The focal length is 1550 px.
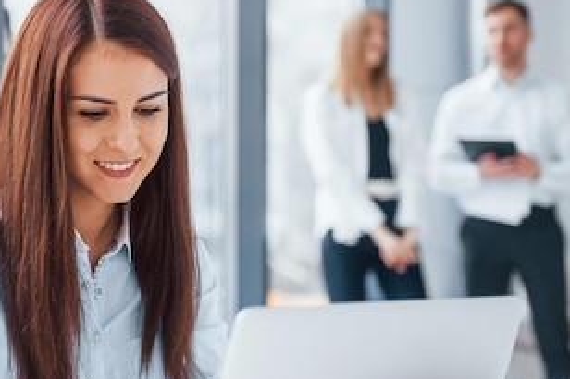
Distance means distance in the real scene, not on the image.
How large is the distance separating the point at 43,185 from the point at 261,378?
2.03 ft

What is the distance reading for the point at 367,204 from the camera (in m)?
5.67

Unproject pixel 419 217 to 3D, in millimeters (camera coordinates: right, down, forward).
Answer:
(504, 104, 5838)

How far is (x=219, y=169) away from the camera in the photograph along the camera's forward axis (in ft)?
18.0

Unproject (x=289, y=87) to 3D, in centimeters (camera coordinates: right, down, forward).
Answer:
(2, -42, 633)

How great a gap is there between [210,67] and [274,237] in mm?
1027

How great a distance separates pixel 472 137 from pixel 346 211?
0.55 m

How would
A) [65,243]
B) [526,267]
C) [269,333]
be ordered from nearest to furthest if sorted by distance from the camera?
[269,333]
[65,243]
[526,267]

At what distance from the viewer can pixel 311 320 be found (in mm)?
1360

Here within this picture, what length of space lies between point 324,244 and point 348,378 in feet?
14.2

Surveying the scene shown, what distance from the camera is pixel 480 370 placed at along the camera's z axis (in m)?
1.51

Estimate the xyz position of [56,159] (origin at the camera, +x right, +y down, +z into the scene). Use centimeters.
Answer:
(-28, -4, 186)

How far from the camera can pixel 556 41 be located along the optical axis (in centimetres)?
741

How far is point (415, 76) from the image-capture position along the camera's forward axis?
726 cm

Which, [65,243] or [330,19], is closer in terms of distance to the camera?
[65,243]

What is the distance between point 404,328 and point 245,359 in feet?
0.59

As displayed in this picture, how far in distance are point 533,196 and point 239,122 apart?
1.12 metres

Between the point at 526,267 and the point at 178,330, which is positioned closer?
the point at 178,330

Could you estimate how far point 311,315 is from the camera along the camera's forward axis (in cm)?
136

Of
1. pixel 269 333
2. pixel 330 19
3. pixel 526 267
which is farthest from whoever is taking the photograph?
pixel 330 19

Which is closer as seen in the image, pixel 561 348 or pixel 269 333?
pixel 269 333

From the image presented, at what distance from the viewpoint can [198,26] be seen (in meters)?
5.25

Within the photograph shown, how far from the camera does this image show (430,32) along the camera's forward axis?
7321 mm
